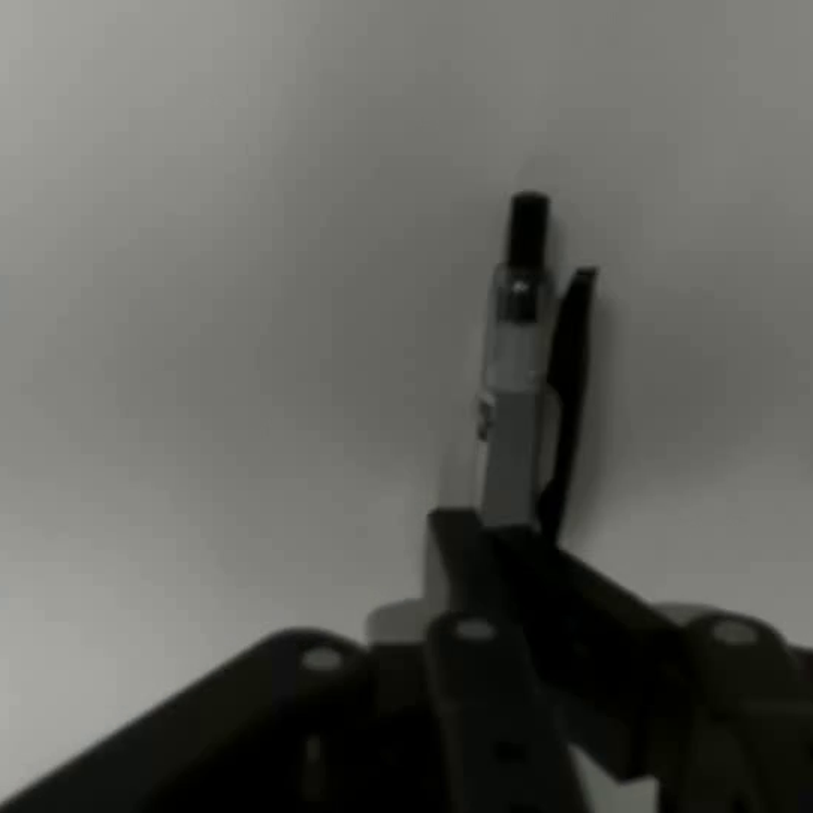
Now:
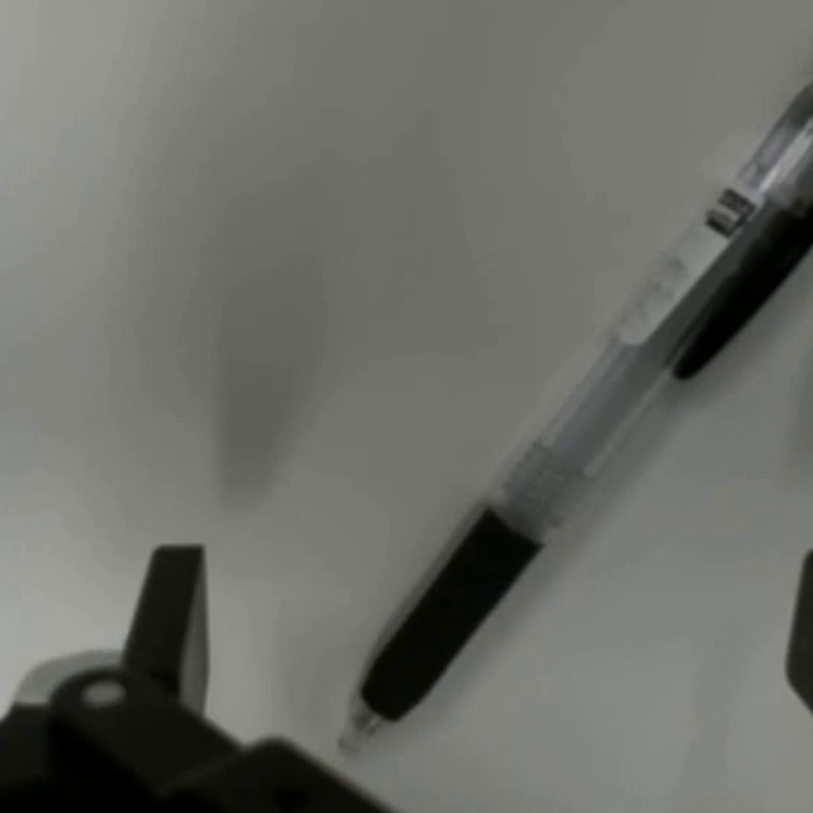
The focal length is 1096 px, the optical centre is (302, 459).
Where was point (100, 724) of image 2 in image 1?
on the gripper
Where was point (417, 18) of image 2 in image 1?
[457, 292]
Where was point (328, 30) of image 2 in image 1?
[372, 302]
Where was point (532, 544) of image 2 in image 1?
hidden
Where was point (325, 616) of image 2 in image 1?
out of view
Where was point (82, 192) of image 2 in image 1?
[137, 443]
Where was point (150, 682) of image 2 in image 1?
on the gripper
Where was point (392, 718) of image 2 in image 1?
out of view
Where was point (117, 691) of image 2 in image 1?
on the gripper
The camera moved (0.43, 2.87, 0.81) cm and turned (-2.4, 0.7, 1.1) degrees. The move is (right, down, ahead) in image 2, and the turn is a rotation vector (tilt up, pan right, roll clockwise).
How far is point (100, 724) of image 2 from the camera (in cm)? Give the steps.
Same point in image 1: it moves with the camera, so can't triangulate
Depth ≈ 11.0 cm
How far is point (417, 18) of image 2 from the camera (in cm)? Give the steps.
Same point in image 1: (457, 292)
Lens distortion: small
Corrected for the turn = (457, 292) rotated by (2.4, -0.7, -1.1) degrees = (441, 242)
Parallax in y = 242 - 18 = 224 px
Pixels from centre = 242 - 459 = -217 px
Depth = (focal length * move down - pixels from centre * move ahead) / parallax = (1096 * 2.87 - (-217) * 0.81) / 224 = (3145.52 - (-175.77)) / 224 = 3321.29 / 224 = 14.8 cm
